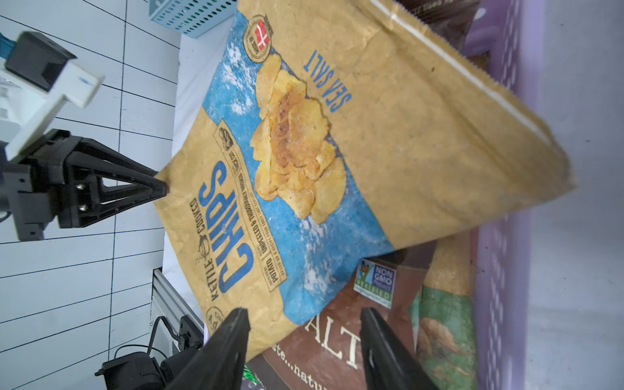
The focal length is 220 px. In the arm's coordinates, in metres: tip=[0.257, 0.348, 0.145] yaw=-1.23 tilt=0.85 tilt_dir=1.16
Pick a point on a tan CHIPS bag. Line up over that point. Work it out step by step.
Tan CHIPS bag: at (375, 148)
Going straight down, the gripper lands at: (351, 292)
Error right in the picture ≈ 0.022 m
Error up in the picture ≈ 0.073 m
Picture right, in the arm's axes = (cos(yaw), sin(yaw)) = (cos(-1.23), sin(-1.23)) = (0.334, -0.942)
Picture up, in the arm's axes = (-sin(yaw), cos(yaw)) = (0.942, 0.334)
Move = error right * picture right + error up * picture up = 0.022 * (0.334, -0.942) + 0.073 * (0.942, 0.334) = (0.076, 0.004) m
Goal = tip + move = (0.257, 0.348) + (0.076, 0.004) = (0.333, 0.352) m
Distance to move = sqrt(0.076^2 + 0.004^2) = 0.076 m
Already lined up (within 0.02 m)? 0.076 >= 0.02, so no
